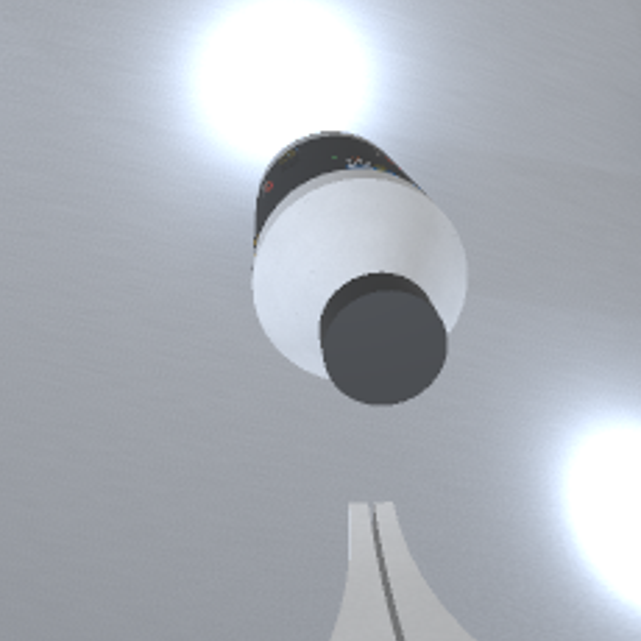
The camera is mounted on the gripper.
From the viewpoint of this photo, the bottle at pixel (366, 252) is 18.3 centimeters away.
The camera's distance to pixel (514, 48) comes out to 28.4 centimeters.
Straight-line distance, pixel (54, 447) to the bottle at pixel (366, 252): 23.0 centimeters.
